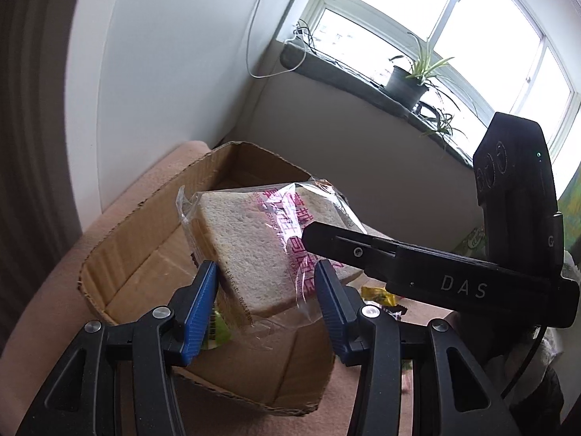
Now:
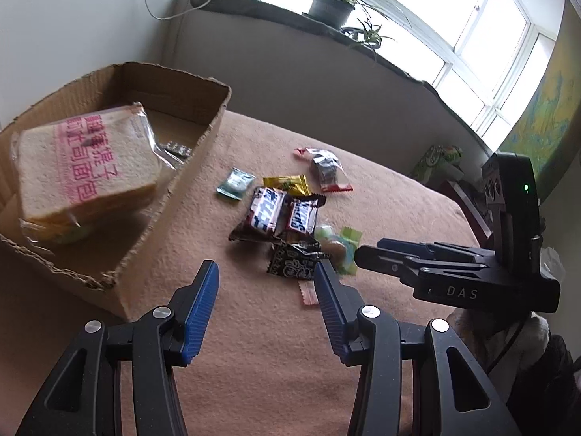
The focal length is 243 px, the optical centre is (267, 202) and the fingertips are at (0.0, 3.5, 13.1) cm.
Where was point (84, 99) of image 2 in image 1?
[203, 178]
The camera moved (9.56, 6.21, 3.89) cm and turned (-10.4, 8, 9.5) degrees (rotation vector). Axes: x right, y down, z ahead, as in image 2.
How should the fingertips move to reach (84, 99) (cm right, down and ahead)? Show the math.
In image 1: (203, 178)
Lens distortion: too large to triangulate
Estimated depth ≈ 19.9 cm
Right of the camera ≈ -20.8 cm
Down from the camera ≈ -11.7 cm
From the fingertips = (right, down, depth) − fingertips = (-20.8, -11.7, 19.9) − (0.0, 3.5, 13.1) = (-20.8, -15.2, 6.8) cm
Between the fingers? no
